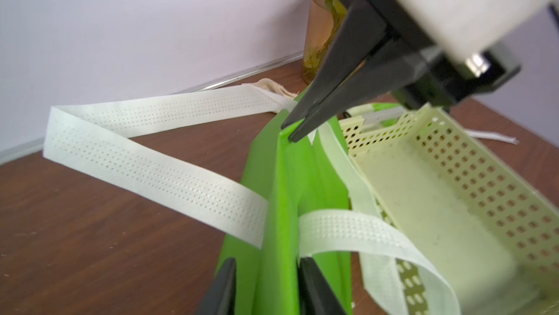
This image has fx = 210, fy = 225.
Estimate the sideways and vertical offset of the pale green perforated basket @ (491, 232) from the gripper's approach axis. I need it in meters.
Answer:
right 0.340 m; down 0.174 m
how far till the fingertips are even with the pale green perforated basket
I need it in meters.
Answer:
approximately 0.163 m
